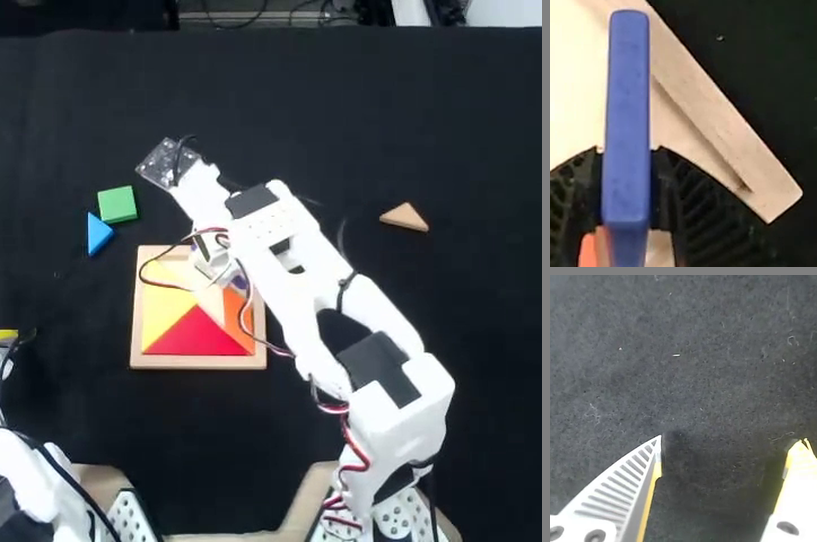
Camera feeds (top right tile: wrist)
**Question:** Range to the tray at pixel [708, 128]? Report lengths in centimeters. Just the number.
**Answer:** 15.1

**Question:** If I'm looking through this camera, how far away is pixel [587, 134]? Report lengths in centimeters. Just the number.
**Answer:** 15.0

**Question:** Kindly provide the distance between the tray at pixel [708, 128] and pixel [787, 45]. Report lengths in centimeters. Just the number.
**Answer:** 3.2

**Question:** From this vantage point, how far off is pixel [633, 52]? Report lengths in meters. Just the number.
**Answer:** 0.123

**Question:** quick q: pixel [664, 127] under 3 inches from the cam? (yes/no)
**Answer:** no

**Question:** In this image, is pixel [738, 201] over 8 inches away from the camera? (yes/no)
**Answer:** no

